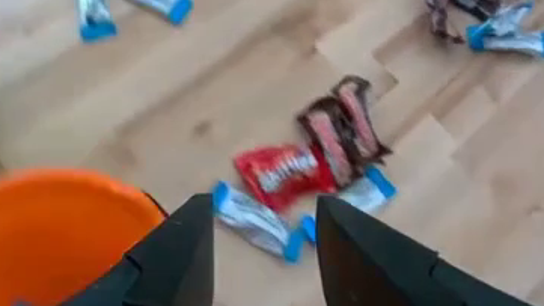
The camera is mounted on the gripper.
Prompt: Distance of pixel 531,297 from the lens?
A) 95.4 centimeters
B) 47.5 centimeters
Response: B

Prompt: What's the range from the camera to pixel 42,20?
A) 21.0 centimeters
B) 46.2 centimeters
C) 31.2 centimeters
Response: B

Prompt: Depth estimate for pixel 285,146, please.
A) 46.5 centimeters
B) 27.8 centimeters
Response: A

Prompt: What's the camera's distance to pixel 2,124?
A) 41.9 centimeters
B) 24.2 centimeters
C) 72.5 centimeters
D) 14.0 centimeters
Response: A

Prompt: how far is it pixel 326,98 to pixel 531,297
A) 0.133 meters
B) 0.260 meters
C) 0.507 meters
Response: B

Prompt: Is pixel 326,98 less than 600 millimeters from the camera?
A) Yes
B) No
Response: A

